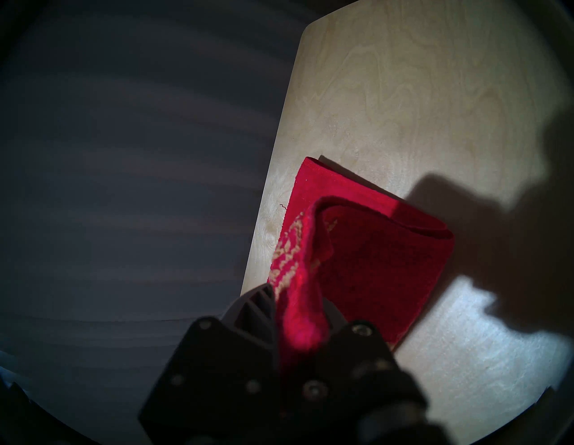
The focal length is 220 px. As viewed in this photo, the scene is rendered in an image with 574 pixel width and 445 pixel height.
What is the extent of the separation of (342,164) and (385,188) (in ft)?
0.195

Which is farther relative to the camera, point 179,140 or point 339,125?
point 179,140

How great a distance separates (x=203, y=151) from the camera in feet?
2.582

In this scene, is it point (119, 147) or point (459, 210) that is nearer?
point (459, 210)

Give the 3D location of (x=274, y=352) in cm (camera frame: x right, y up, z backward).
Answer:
(-0.3, -4.2, -6.7)

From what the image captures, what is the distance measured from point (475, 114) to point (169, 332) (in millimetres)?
1296

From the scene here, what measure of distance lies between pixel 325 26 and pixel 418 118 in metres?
0.217

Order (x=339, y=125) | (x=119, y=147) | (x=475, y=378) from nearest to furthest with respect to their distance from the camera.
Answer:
(x=475, y=378) → (x=339, y=125) → (x=119, y=147)

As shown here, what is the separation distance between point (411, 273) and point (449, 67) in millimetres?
155

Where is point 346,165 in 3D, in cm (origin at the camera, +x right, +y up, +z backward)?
(6.4, 5.7, -22.0)

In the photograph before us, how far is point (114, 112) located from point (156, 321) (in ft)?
2.969

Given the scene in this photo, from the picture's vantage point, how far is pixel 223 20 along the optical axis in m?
0.619

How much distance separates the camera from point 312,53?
0.924 ft

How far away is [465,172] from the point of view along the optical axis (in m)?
0.127

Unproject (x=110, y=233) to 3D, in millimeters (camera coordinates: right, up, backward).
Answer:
(-646, -48, -739)

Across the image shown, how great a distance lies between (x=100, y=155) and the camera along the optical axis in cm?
63.3

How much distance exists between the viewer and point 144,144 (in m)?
0.685

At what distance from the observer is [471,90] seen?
12.0 centimetres

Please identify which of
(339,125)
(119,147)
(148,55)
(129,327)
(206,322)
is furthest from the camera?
(129,327)

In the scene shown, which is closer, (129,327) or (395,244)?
(395,244)

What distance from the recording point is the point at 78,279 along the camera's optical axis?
2.403 feet

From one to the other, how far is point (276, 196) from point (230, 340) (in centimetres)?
28.3

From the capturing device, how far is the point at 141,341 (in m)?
0.956
